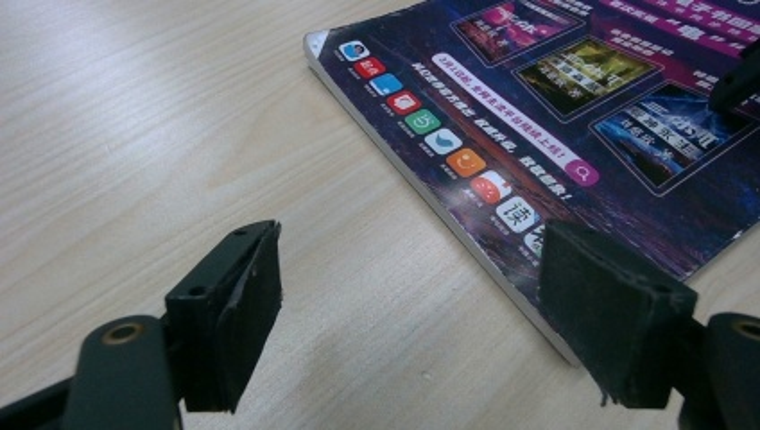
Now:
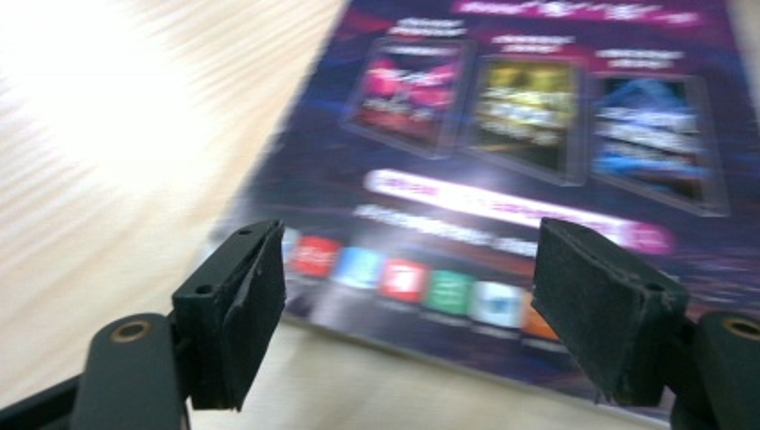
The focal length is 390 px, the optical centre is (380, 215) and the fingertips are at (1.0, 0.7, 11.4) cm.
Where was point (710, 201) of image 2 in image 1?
[662, 186]
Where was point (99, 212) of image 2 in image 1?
[147, 167]
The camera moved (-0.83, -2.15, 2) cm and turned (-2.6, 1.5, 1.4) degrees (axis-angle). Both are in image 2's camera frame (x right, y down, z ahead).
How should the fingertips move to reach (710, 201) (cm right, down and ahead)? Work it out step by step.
Same point in image 1: (662, 186)
Lens distortion: small
With the camera's turn undone = (662, 186) rotated by (2.6, -1.5, -1.4) degrees = (647, 162)
Parallax in x = 647 - 710 = -63 px
Pixels from centre = 647 - 380 = 267 px
Depth = (focal length * move right - pixels from centre * move ahead) / parallax = (390 * (-0.83) - 267 * 2) / (-63) = (-323.7 - 534) / (-63) = -857.7 / (-63) = 13.6 cm
Right of the camera ≈ 11.7 cm
Down from the camera ≈ -0.5 cm
Offset = (right, down, depth) - fingertips = (11.7, -0.5, 13.6) - (1.0, 0.7, 11.4) = (10.7, -1.2, 2.2) cm
Between the fingers? no
